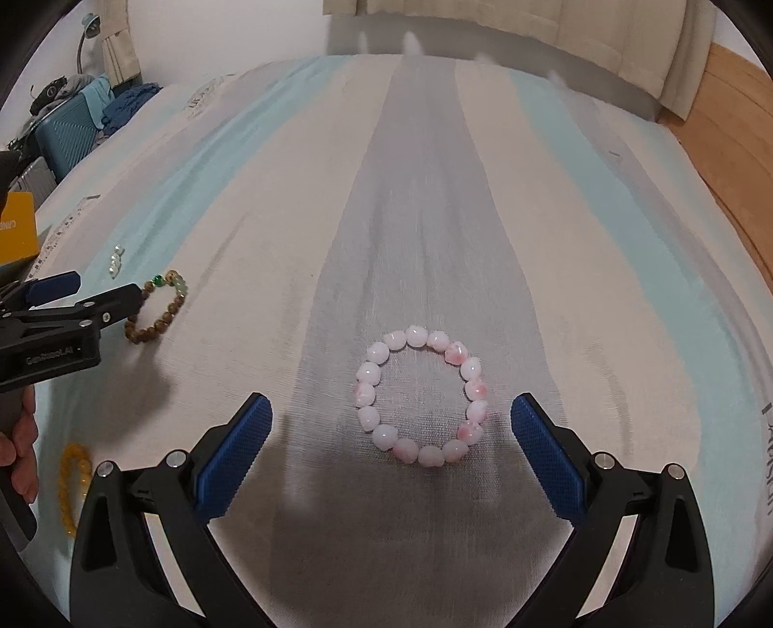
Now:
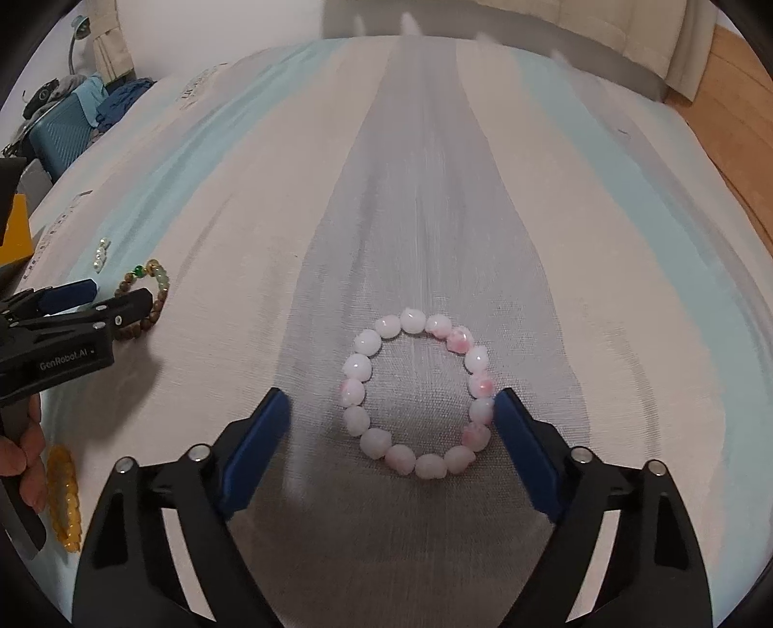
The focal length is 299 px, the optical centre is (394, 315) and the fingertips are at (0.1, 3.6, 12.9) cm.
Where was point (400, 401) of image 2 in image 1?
[405, 402]
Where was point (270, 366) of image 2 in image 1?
[291, 372]
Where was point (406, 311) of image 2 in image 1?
[410, 327]
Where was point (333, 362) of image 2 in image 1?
[347, 369]
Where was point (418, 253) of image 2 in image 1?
[420, 276]
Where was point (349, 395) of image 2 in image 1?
[362, 396]
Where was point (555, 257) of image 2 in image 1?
[541, 280]
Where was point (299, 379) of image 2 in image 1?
[317, 383]
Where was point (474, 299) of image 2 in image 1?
[468, 318]
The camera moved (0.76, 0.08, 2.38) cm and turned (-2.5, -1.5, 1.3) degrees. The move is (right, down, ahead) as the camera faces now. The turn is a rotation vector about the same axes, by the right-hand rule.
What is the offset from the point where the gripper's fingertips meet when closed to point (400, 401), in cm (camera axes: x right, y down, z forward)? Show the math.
Match in image 1: (405, 402)
Lens distortion: small
Without the rotation = (405, 402) rotated by (2.5, 1.5, -1.3) degrees = (414, 388)
Disparity in x = 414 - 400 = 14 px
Pixels from centre = 414 - 394 = 20 px
Depth = (focal length * move right - pixels from centre * move ahead) / disparity = (299 * 0.76 - 20 * 2.38) / 14 = (227.24 - 47.6) / 14 = 179.64 / 14 = 12.8 cm
Right of the camera = (x - centre x) * depth / focal length = (400 - 394) * 12.8 / 299 = 0.3 cm
Down from the camera = (y - centre y) * depth / focal length = (401 - 315) * 12.8 / 299 = 3.7 cm
Offset = (right, down, depth) - fingertips = (0.3, 3.7, 12.8) - (0.1, 3.6, 12.9) = (0.2, 0.1, -0.1) cm
Would closing now pinch that exact spot? yes
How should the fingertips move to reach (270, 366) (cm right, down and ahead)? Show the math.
Match in image 1: (291, 372)
Lens distortion: too large to triangulate
Depth: about 12.7 cm
Right of the camera: about -5.7 cm
Down from the camera: about 2.4 cm
Offset = (right, down, depth) - fingertips = (-5.7, 2.4, 12.7) - (0.1, 3.6, 12.9) = (-5.8, -1.2, -0.2) cm
Would closing now pinch that exact spot? no
